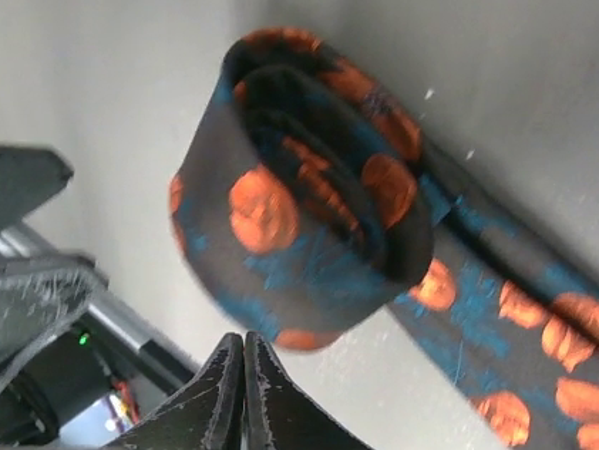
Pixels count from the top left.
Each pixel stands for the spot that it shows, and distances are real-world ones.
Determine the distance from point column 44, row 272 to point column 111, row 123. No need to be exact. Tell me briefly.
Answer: ~7 inches
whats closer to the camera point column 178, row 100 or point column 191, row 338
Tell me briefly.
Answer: I'd say point column 178, row 100.
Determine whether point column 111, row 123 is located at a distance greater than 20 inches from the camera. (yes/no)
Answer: no
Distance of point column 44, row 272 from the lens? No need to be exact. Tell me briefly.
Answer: Around 5 inches.
